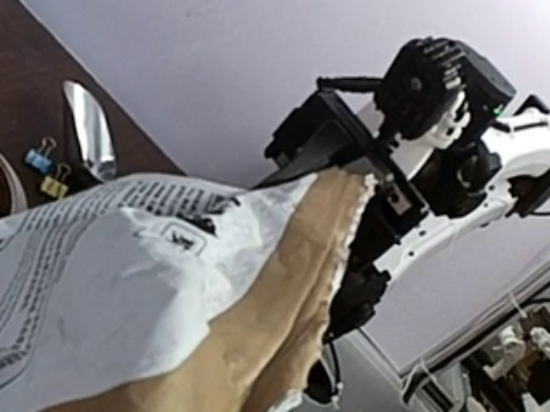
depth from camera for point (446, 30)
Give it in mm. 751 millimetres
Could you estimate how far point (51, 6) is from the camera, in mm? 833 millimetres
Is it more than 1200 millimetres from the camera to point (379, 72)? Yes or no? no
